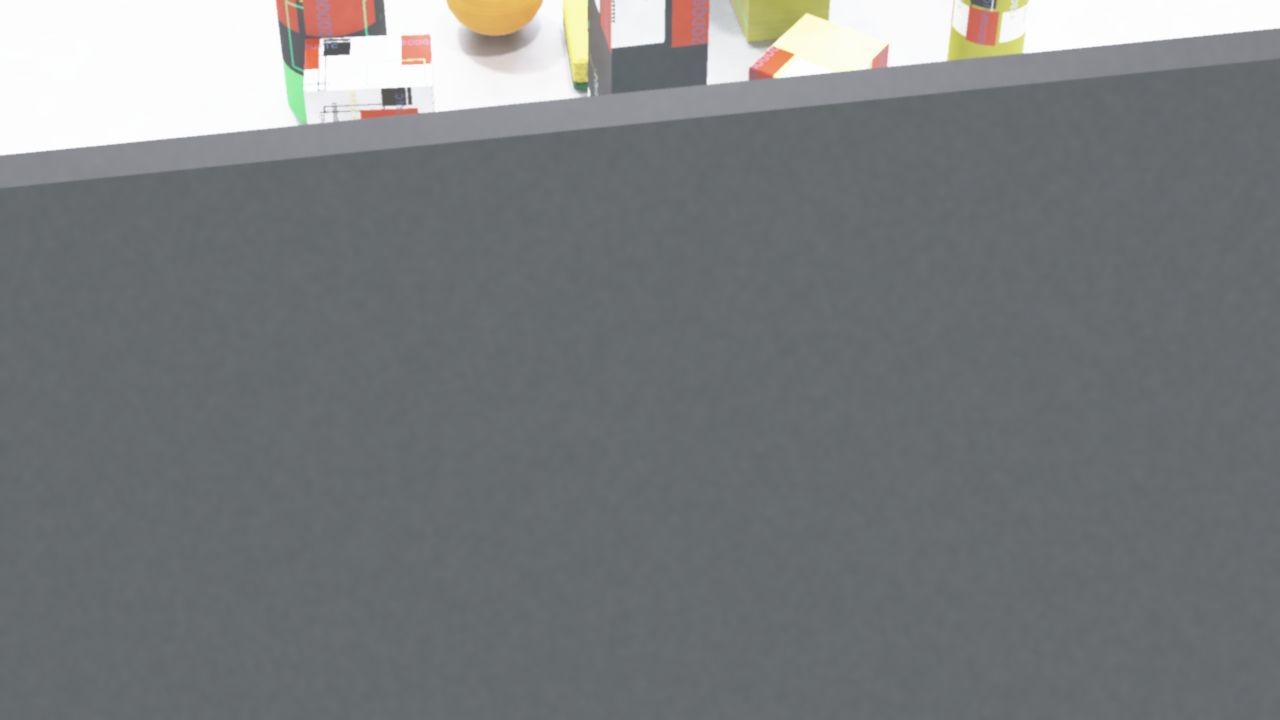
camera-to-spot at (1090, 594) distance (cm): 109.3
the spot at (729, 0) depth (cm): 178.7
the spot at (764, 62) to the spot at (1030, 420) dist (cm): 71.4
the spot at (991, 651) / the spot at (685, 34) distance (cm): 59.2
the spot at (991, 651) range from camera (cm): 110.8
